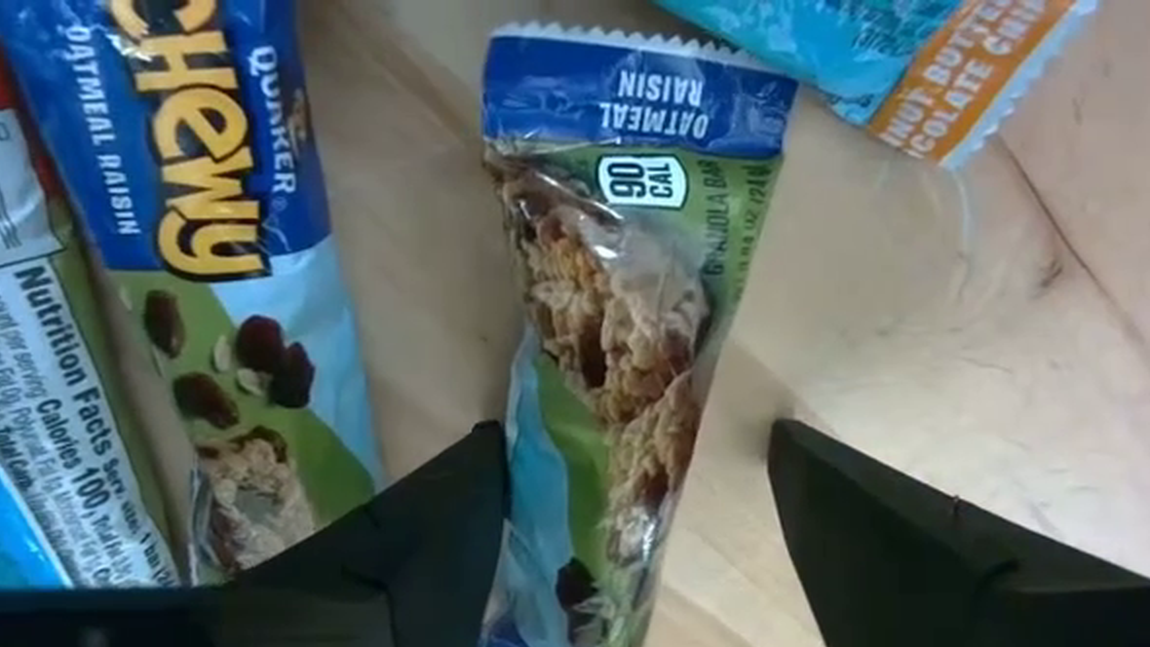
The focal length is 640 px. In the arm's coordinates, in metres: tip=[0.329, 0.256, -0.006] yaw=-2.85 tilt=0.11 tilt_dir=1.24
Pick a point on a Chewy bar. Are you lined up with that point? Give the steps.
Chewy bar: at (209, 293)
Where the gripper would land: (653, 454)
Offset right in the picture ≈ -0.056 m
Offset up in the picture ≈ 0.037 m
Picture right, in the arm's axes = (cos(yaw), sin(yaw)) = (cos(-2.85), sin(-2.85)) = (-0.958, -0.287)
Picture up, in the arm's axes = (-sin(yaw), cos(yaw)) = (0.287, -0.958)
Move = offset right × picture right + offset up × picture up = -0.056 × (-0.958, -0.287) + 0.037 × (0.287, -0.958) = (0.064, -0.019) m
Goal = tip + move = (0.329, 0.256) + (0.064, -0.019) = (0.393, 0.237) m
Distance to move = √(0.064² + (-0.019)²) = 0.067 m
Lined up (within 0.02 m)? 0.067 ≥ 0.02, so no
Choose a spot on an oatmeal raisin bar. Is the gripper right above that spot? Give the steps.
Oatmeal raisin bar: at (616, 371)
Where the gripper would land: (653, 454)
Offset right in the picture ≈ -0.007 m
Offset up in the picture ≈ 0.026 m
Picture right, in the arm's axes = (cos(yaw), sin(yaw)) = (cos(-2.85), sin(-2.85)) = (-0.958, -0.287)
Picture up, in the arm's axes = (-sin(yaw), cos(yaw)) = (0.287, -0.958)
Move = offset right × picture right + offset up × picture up = -0.007 × (-0.958, -0.287) + 0.026 × (0.287, -0.958) = (0.014, -0.023) m
Goal = tip + move = (0.329, 0.256) + (0.014, -0.023) = (0.343, 0.233) m
Distance to move = √(0.014² + (-0.023)²) = 0.027 m
Lined up (within 0.02 m)? 0.027 ≥ 0.02, so no
